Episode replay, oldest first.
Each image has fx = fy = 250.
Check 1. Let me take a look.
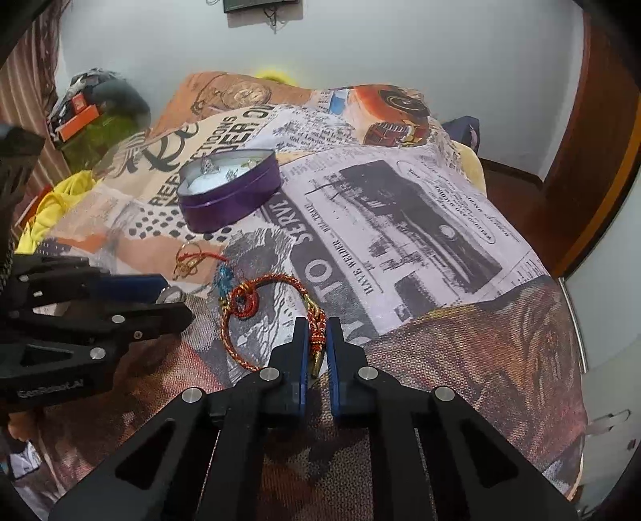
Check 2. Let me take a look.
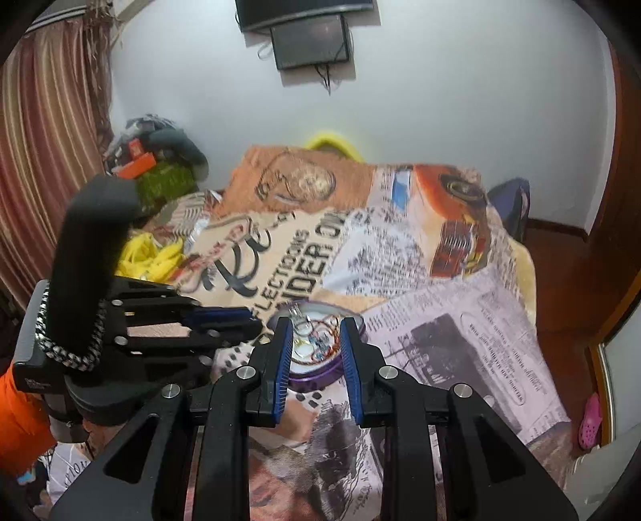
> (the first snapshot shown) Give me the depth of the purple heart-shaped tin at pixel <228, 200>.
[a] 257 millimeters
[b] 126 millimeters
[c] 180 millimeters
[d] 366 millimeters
[c]
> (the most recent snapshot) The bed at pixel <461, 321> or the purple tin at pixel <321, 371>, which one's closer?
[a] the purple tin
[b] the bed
[a]
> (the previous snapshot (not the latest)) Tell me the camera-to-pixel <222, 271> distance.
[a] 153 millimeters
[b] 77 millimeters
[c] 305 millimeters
[a]
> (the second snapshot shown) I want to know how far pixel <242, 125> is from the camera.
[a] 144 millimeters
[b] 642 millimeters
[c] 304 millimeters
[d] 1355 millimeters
[d]
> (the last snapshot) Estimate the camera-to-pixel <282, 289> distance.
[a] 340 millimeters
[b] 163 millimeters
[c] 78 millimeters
[a]
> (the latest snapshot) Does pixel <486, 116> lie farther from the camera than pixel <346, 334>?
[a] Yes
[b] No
[a]
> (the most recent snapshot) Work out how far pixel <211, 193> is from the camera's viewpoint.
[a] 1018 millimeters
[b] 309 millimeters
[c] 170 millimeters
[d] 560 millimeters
[a]
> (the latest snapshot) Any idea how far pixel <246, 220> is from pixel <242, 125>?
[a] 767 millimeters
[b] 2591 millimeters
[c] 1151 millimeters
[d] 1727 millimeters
[c]
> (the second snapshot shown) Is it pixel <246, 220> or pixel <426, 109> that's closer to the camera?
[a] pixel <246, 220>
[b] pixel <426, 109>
[a]
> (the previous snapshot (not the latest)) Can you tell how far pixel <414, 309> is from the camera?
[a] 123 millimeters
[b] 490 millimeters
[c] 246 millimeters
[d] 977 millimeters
[a]
